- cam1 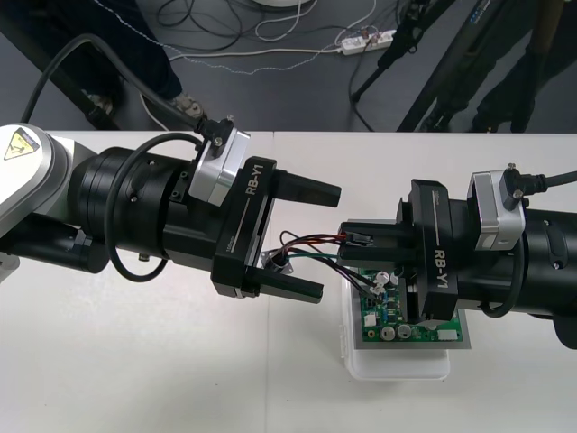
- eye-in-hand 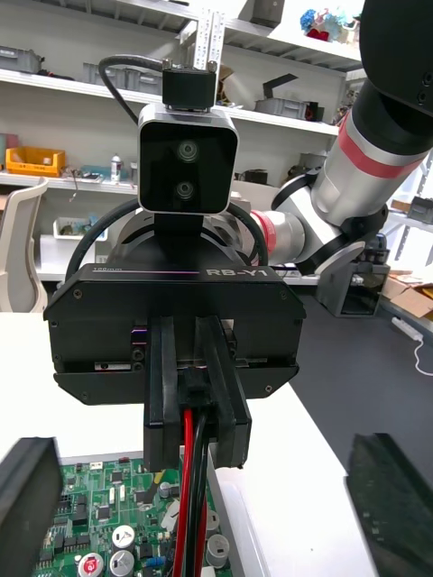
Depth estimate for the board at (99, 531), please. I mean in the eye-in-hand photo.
The camera is 1.0 ft from the board at (99, 531).
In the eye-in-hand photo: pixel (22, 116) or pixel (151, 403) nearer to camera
Pixel (151, 403) is closest.
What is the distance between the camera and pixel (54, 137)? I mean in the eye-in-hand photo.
Maybe 8.4 ft.
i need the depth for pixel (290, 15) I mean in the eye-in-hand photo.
Its depth is about 8.1 ft.
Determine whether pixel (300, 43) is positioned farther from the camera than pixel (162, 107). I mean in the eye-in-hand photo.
Yep.
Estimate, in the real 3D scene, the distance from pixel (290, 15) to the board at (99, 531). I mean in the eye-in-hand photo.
About 10.2 ft.
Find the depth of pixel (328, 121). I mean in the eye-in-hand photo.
Looks like 9.8 ft.
